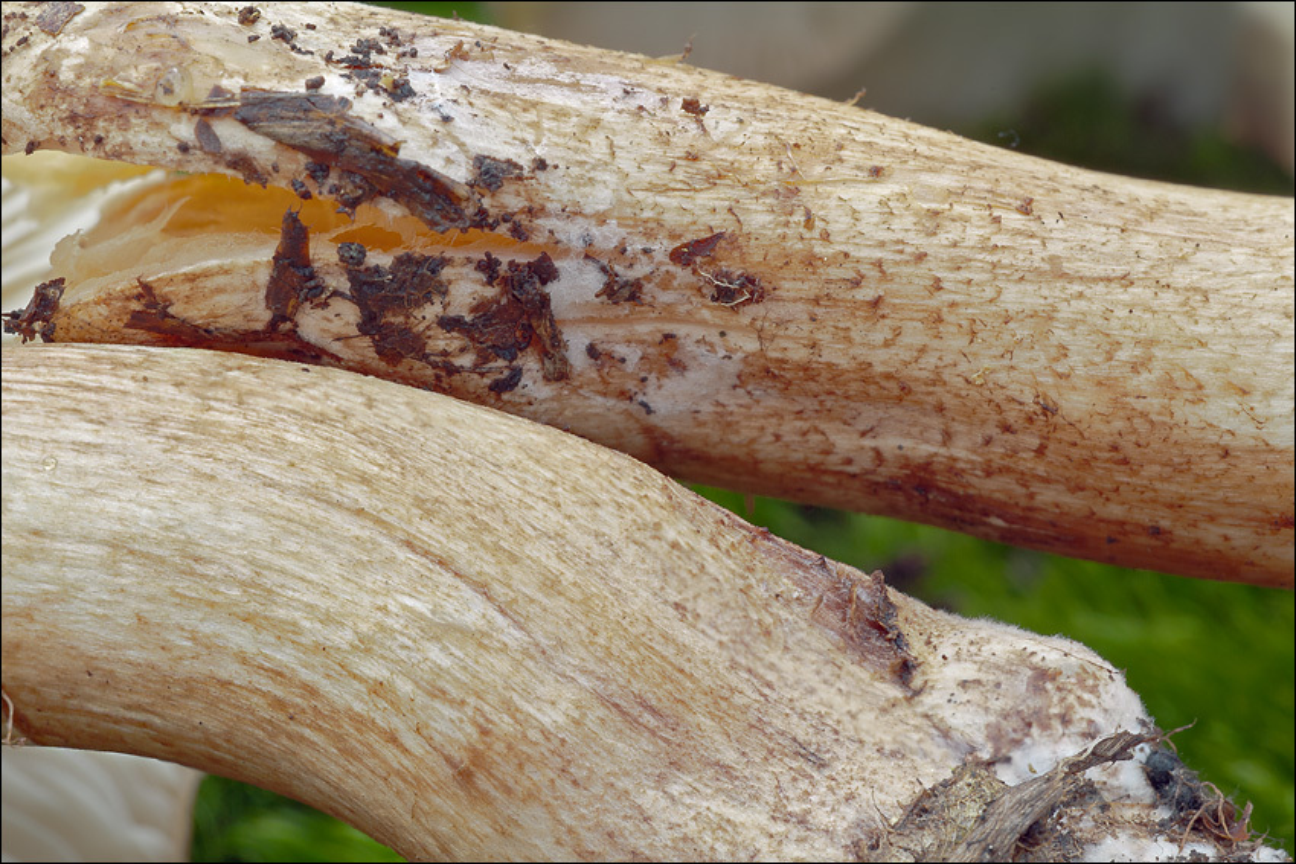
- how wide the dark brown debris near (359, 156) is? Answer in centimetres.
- 0.3 centimetres.
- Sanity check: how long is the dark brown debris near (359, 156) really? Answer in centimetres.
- 1.2 centimetres.
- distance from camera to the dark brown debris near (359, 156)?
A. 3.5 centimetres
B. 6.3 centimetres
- B.
